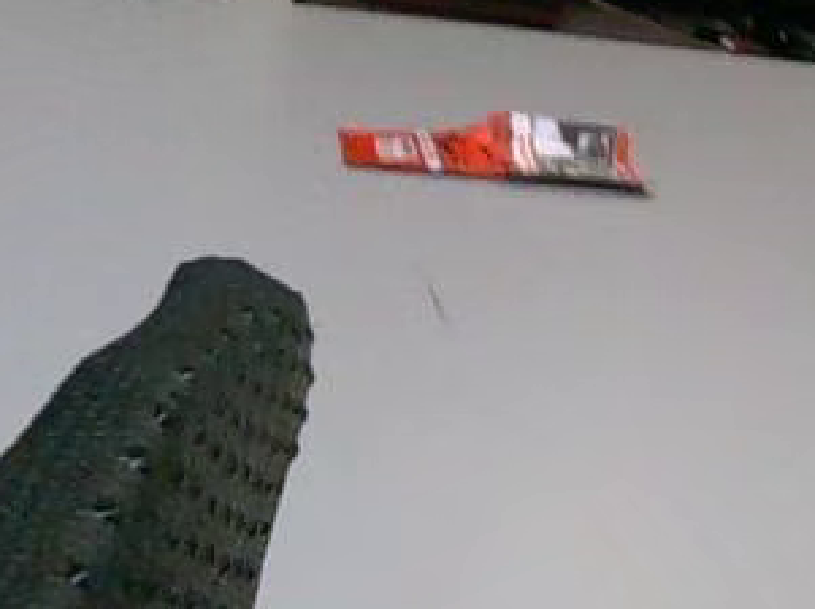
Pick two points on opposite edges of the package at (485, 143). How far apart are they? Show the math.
Actual size ≈ 13.9 cm
Edges: (342, 131), (631, 156)
Apparent size = sqrt((631 - 342)^2 + (156 - 131)^2) = 290 px
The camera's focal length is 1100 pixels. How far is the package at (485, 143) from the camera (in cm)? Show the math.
Depth = focal length * actual size / apparent size = 1100 * 13.9 / 290 = 52.7 cm
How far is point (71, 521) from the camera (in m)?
0.063
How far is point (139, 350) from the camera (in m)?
0.081
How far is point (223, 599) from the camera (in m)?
0.082
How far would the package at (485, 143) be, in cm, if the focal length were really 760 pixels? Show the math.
Depth = focal length * actual size / apparent size = 760 * 13.9 / 290 = 36.4 cm
